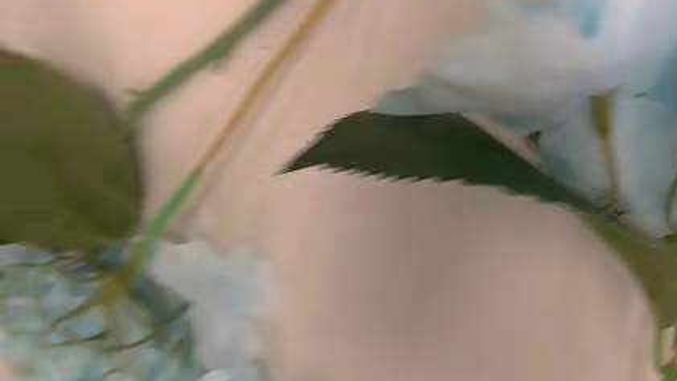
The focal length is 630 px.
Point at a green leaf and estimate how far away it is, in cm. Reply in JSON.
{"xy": [63, 163], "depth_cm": 29.8}
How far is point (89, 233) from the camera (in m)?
0.292
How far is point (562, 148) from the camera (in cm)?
19.9
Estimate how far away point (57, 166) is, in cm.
29.8
